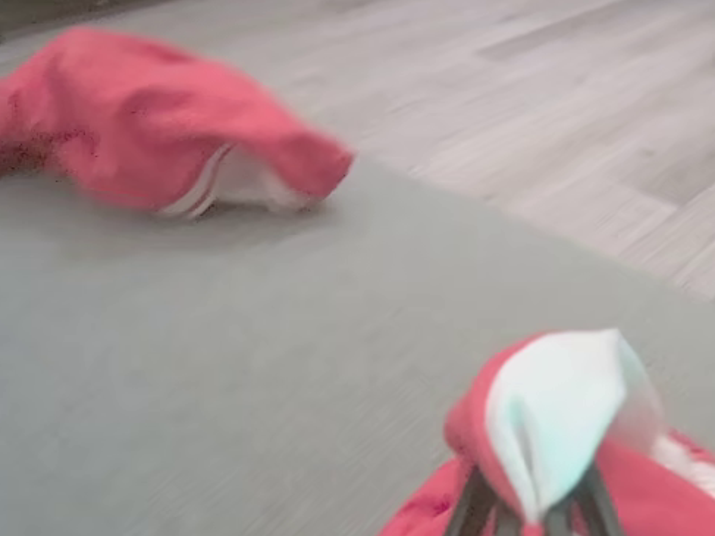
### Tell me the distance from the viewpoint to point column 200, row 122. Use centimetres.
41.0

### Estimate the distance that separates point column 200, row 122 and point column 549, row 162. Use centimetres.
104.4

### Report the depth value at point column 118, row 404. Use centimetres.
31.8

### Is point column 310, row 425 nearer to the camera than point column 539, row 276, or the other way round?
point column 310, row 425

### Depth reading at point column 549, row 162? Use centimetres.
135.2

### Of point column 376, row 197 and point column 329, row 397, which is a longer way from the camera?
point column 376, row 197

